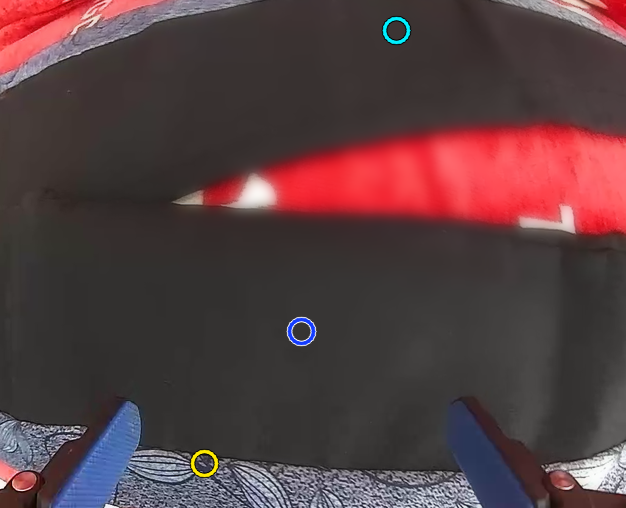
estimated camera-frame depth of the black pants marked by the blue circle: 6.5 inches.
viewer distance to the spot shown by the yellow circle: 6.0 inches.
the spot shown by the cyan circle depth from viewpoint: 8.2 inches.
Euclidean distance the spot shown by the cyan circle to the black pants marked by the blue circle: 7.7 inches.
